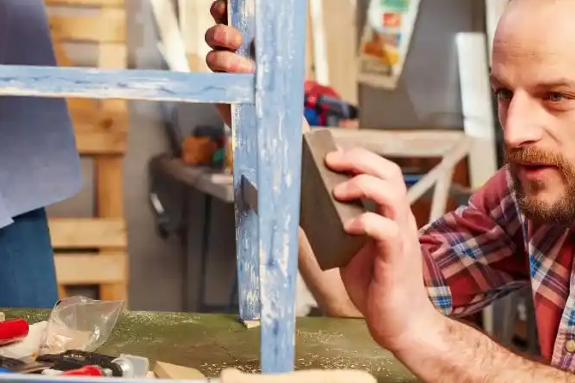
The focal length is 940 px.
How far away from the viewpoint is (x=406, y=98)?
3.91 m

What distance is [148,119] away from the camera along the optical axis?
3.71 meters

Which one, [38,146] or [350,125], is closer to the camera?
[38,146]

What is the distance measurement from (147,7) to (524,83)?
8.71ft

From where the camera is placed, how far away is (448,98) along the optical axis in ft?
12.9

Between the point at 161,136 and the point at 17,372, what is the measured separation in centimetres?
293

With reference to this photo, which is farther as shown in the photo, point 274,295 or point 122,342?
point 122,342

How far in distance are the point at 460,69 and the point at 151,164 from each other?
4.36 ft

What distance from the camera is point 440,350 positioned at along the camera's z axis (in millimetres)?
943

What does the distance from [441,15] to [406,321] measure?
123 inches

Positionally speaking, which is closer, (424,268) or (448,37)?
(424,268)

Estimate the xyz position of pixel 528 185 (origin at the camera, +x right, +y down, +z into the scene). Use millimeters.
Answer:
(332, -8, 1275)

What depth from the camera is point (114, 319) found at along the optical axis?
3.81 feet

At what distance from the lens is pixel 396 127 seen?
3.90 metres

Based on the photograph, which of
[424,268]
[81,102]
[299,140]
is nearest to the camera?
[299,140]

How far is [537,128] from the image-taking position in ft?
4.09

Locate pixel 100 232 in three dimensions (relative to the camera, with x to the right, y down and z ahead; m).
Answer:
(-0.61, 0.14, 3.12)

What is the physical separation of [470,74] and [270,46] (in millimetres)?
3150

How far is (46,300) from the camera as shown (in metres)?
1.57

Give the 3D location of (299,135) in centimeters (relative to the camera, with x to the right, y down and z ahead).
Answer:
(1, -5, 83)

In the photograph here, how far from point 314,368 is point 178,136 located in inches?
109

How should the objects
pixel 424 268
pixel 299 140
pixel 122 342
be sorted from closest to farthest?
pixel 299 140, pixel 122 342, pixel 424 268

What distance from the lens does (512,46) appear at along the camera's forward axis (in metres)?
1.27
